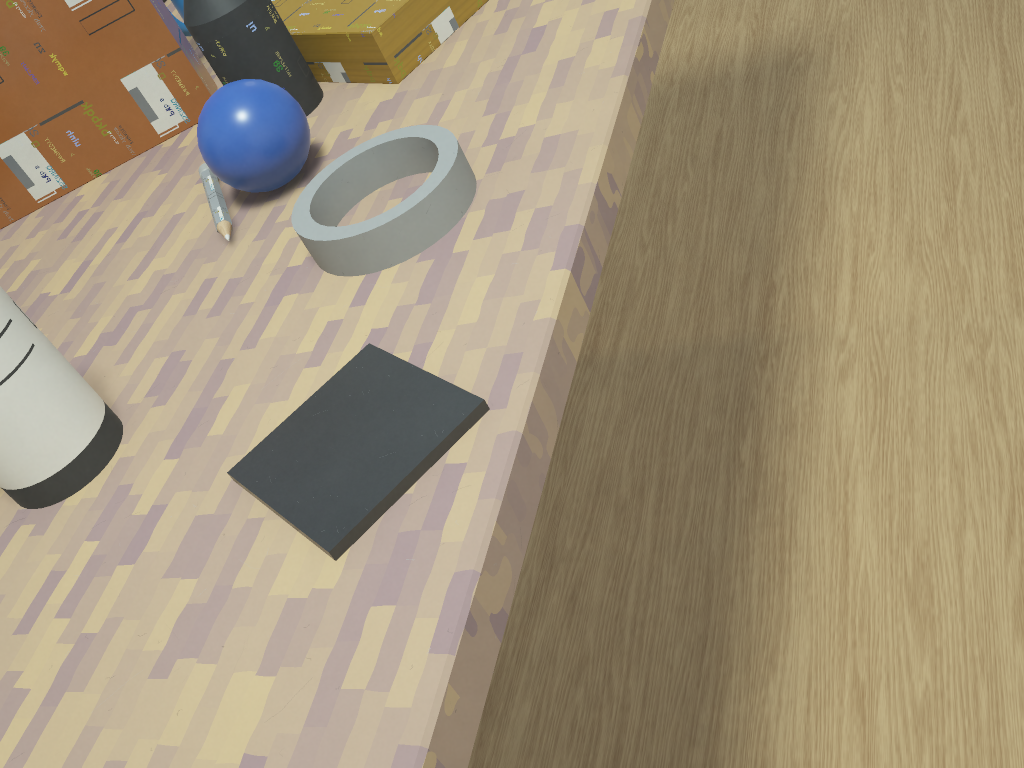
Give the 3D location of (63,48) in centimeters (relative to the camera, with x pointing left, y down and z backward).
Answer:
(31.0, -23.2, -75.7)

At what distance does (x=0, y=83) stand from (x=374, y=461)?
1.634 ft

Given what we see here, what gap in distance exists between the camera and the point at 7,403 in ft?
1.600

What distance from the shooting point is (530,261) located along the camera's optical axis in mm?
509

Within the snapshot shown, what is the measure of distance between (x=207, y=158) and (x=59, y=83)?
0.666 feet

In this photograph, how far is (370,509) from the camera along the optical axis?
421 millimetres

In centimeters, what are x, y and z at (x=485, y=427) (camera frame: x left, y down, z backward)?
(1.1, 1.7, -43.8)

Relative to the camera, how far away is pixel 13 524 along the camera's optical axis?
1.719 feet

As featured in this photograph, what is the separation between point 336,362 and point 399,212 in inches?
3.31

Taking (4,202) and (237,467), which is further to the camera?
(4,202)

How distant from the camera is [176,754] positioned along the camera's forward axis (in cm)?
37.9

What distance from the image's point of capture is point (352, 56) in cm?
72.4

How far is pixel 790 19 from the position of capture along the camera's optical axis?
2.419 m

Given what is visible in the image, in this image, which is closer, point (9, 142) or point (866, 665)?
point (9, 142)

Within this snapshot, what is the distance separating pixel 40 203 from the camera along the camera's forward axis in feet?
2.668

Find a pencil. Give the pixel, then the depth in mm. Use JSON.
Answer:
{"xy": [216, 202], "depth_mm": 673}

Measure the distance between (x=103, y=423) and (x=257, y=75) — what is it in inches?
11.32

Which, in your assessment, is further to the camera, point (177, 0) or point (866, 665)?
point (866, 665)
